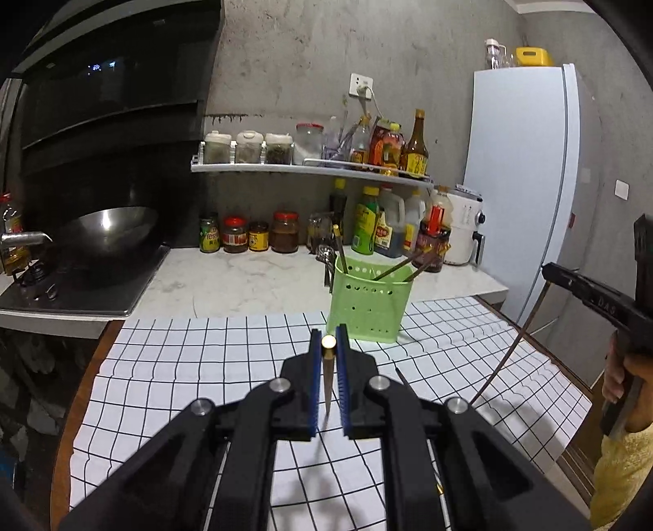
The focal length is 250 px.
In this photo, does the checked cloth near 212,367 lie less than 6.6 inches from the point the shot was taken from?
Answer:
no
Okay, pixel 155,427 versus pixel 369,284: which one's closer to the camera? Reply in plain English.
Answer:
Pretty sure it's pixel 155,427.
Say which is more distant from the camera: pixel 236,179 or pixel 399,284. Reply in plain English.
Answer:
Farther: pixel 236,179
